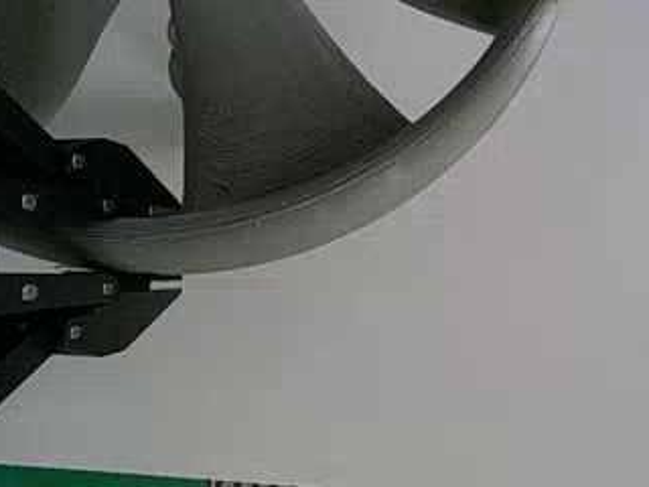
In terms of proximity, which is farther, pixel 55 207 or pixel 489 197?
pixel 489 197

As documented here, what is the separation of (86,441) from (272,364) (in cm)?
15.1

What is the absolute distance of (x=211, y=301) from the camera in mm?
349

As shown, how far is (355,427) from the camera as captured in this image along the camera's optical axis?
33.3 cm

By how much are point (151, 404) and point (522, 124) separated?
1.212 feet

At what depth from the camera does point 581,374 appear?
0.328 m

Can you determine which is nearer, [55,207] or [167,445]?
[55,207]

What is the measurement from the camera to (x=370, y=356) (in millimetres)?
338

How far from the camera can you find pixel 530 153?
0.348 meters

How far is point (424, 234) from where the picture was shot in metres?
0.346

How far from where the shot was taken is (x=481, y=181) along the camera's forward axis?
0.348 m

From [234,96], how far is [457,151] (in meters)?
0.073

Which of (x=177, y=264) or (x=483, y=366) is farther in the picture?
(x=483, y=366)

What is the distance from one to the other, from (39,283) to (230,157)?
0.204 feet

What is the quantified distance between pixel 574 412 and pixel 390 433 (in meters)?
0.146

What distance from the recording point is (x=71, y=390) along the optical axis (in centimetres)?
34.6

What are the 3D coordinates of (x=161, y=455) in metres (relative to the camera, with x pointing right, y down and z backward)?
(-0.123, 0.161, -0.337)

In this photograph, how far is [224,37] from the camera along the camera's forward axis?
5.74 inches

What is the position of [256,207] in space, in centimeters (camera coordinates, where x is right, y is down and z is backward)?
(-1.7, -0.9, -11.5)

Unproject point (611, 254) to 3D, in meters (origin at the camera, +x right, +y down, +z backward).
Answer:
(0.232, 0.009, -0.336)

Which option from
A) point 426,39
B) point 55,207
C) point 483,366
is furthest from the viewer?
point 426,39

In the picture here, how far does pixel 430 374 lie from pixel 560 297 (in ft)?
0.396

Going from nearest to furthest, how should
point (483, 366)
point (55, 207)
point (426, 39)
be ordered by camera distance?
point (55, 207) < point (483, 366) < point (426, 39)
